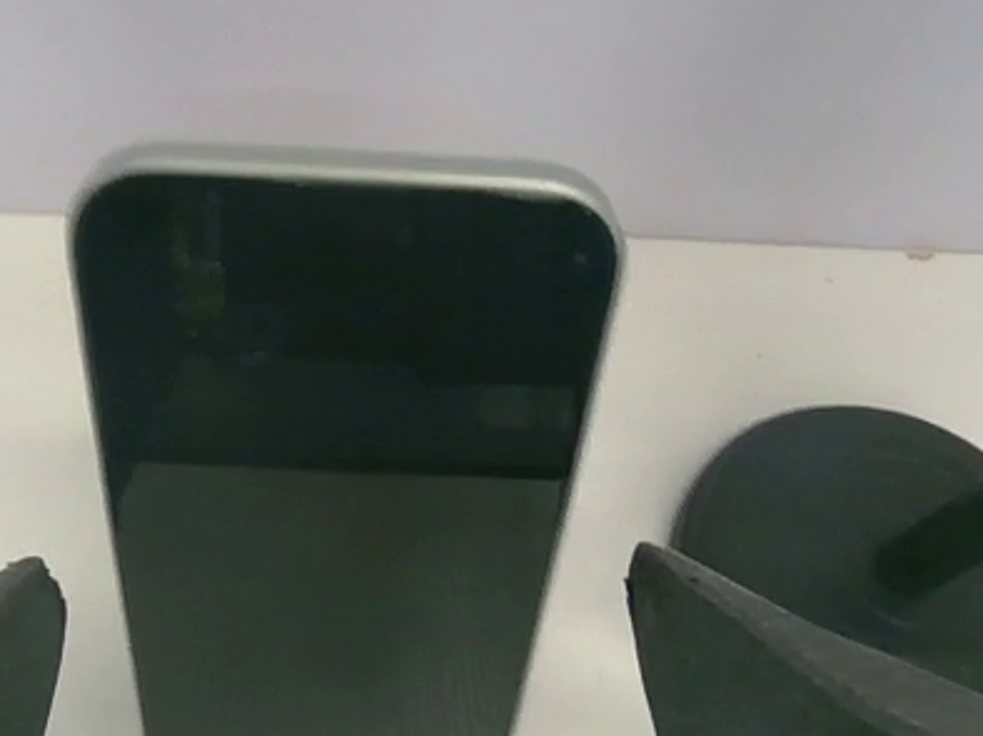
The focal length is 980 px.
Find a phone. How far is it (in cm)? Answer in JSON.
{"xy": [343, 348], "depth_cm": 12.8}
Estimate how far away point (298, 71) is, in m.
0.278
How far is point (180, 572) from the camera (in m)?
0.157
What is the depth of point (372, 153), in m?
0.304
